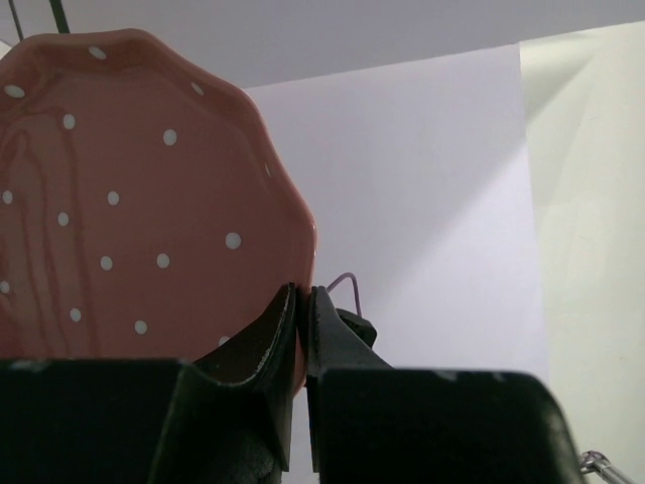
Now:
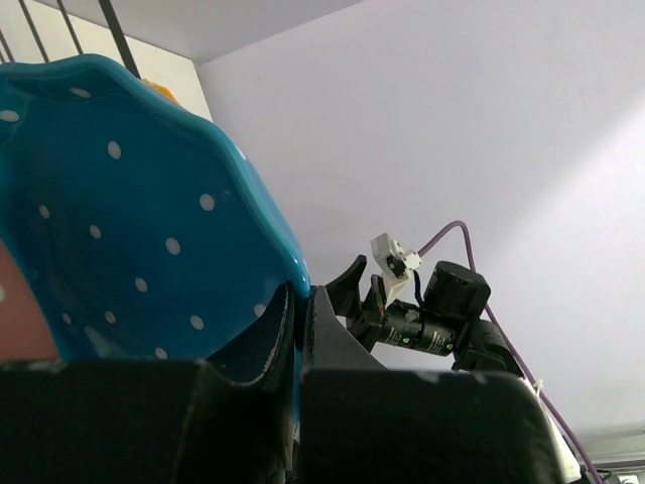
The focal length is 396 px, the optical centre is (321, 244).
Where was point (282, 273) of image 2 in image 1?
moved
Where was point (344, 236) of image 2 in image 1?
hidden
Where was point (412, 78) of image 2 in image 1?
[312, 151]
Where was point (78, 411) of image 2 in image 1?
on the gripper
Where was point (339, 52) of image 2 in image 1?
hidden
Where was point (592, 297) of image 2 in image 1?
[452, 345]
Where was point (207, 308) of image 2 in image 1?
moved
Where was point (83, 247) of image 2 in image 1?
moved
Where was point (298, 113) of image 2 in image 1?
hidden
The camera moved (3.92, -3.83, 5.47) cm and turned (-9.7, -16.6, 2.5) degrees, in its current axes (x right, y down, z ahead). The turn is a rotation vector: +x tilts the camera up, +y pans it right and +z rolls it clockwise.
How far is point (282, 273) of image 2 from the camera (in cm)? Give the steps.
Same point in image 1: it moved, so can't triangulate
Depth by eye ≈ 15.0 cm
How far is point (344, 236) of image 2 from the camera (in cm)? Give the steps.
Same point in image 1: hidden, so can't triangulate
Depth by eye ≈ 82.1 cm
